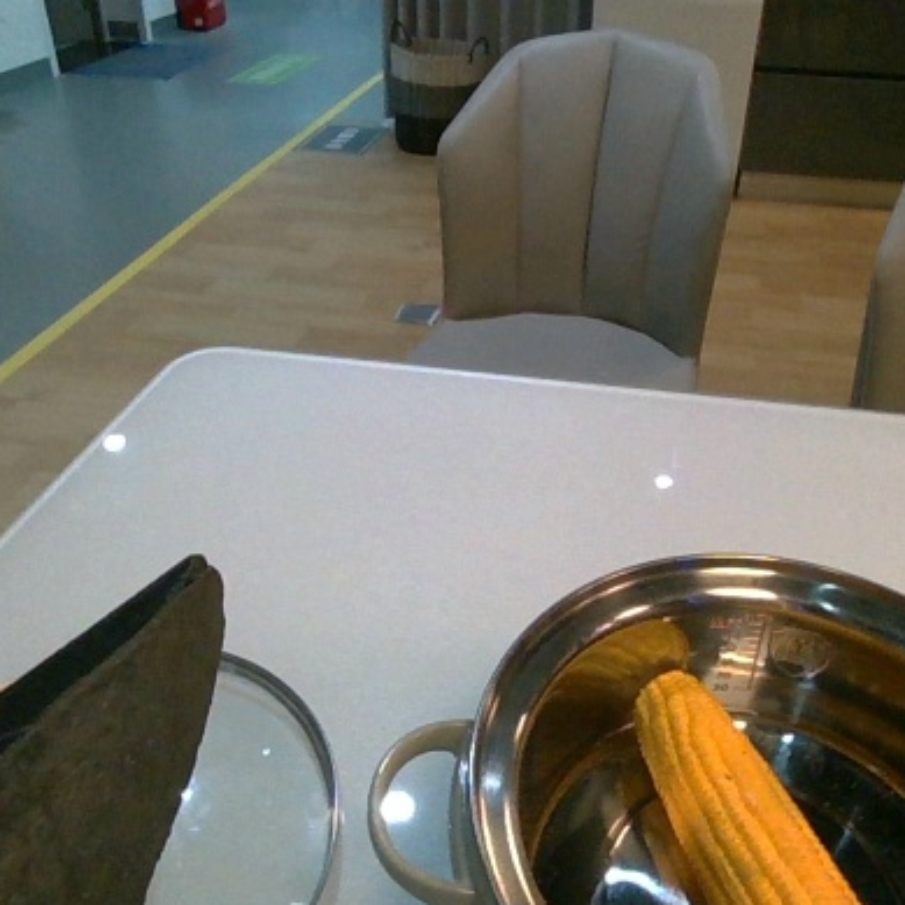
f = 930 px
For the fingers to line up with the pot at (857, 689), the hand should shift 0.143 meters to the right.
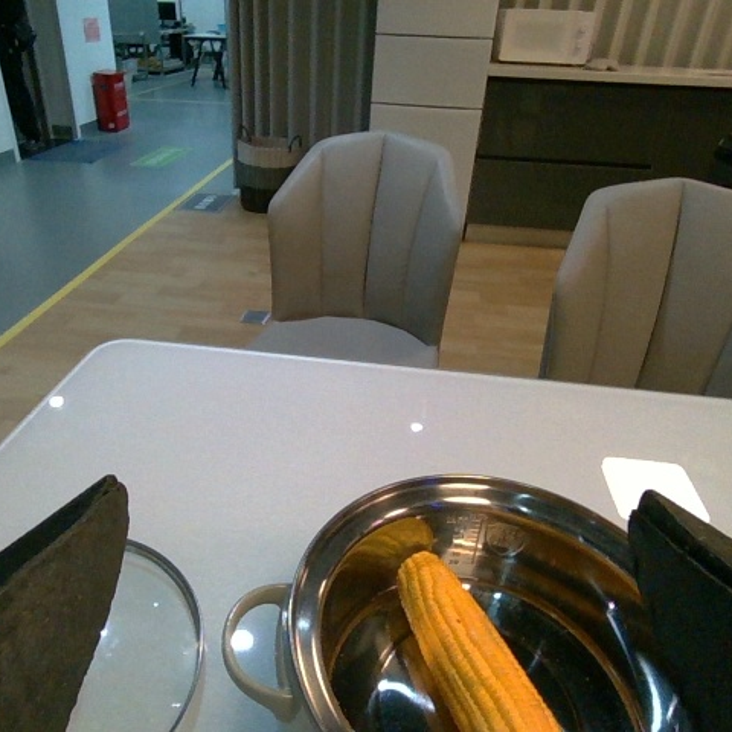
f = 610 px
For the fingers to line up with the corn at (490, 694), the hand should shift 0.084 meters to the right.
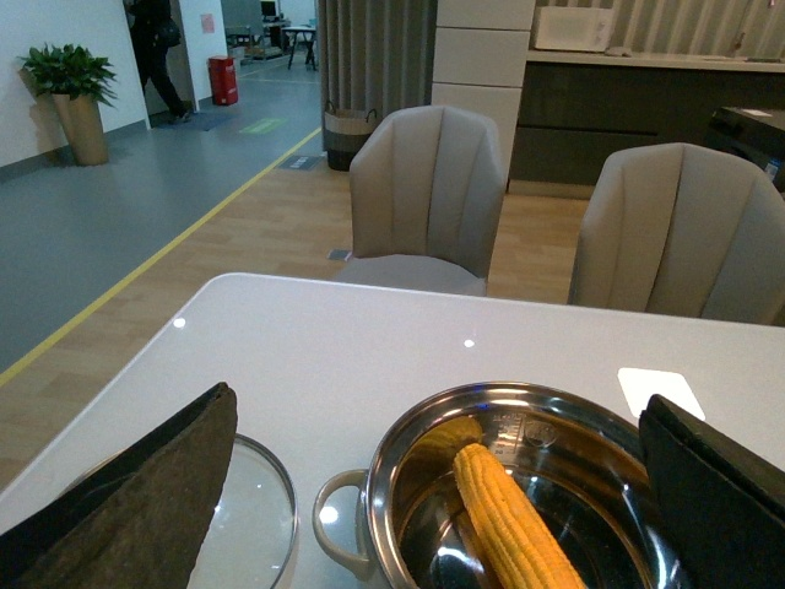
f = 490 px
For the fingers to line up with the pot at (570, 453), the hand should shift 0.143 meters to the right.
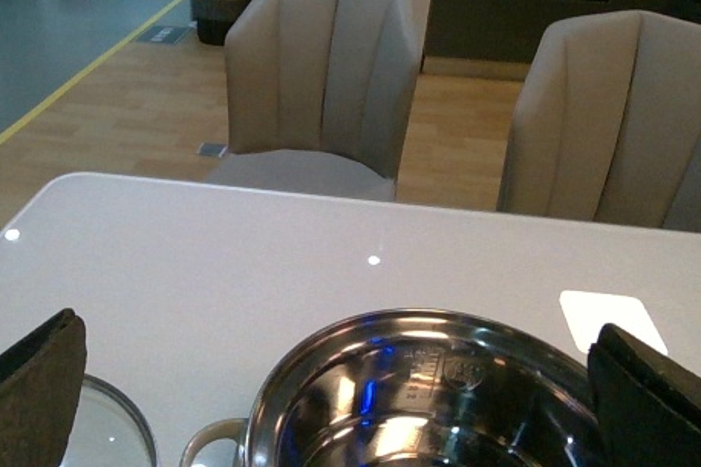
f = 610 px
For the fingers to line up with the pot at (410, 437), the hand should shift 0.084 meters to the right.
